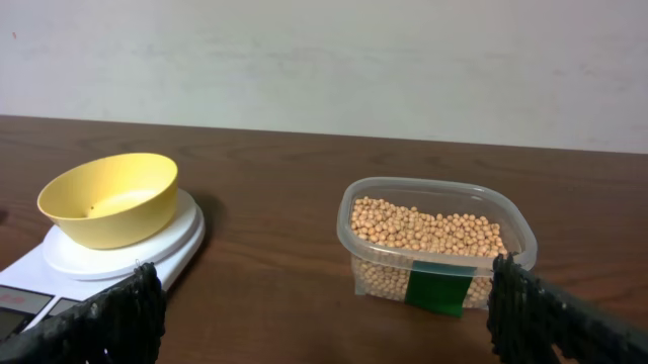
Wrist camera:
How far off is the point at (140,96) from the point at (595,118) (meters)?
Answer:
around 0.828 meters
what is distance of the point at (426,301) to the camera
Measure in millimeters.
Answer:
around 277 millimeters
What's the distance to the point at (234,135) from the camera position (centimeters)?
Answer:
around 62.3 centimeters
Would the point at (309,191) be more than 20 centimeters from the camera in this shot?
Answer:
yes
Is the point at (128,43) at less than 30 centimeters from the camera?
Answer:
no
